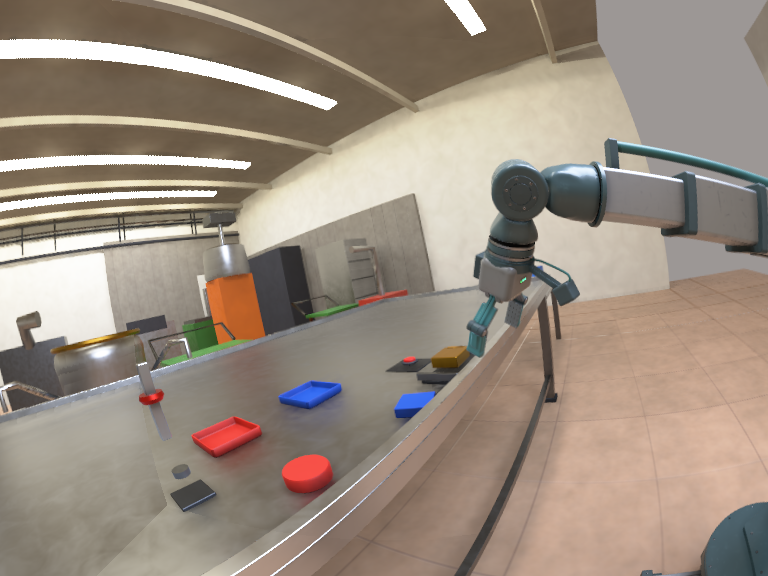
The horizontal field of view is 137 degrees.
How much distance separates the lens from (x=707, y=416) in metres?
1.052

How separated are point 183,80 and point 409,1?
11.030ft

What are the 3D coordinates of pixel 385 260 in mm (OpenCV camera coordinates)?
(32, -592, 6892)

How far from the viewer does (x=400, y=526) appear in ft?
3.888

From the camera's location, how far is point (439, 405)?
0.498m

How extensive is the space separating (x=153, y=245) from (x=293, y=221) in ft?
14.354

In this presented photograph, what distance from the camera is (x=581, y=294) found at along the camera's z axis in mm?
4799

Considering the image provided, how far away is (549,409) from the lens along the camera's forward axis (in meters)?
1.904

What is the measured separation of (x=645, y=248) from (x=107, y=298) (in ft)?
39.624

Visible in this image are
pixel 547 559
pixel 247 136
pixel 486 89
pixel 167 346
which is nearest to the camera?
pixel 547 559

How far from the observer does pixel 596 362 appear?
7.783 feet

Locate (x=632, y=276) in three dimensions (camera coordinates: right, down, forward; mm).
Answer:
(4137, -191, 4224)

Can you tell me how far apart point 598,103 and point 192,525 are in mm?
6405

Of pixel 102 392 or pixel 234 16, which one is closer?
pixel 102 392

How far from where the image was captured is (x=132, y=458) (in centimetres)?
44.5

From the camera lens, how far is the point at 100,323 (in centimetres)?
617.2

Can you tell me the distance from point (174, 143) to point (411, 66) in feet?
15.589

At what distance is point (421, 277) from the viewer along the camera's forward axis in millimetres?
6457

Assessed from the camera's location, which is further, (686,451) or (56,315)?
(56,315)

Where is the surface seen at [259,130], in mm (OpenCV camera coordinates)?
(-2561, -3240, 5713)

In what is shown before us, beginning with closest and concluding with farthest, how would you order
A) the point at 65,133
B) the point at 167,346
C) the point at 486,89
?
the point at 167,346
the point at 65,133
the point at 486,89

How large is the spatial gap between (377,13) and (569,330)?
4796 millimetres
